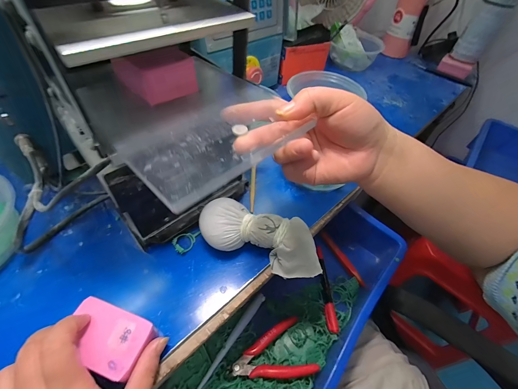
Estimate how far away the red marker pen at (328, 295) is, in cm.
41.8
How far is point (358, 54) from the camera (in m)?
0.601
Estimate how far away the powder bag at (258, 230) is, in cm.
28.5
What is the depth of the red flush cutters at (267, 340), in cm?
34.7
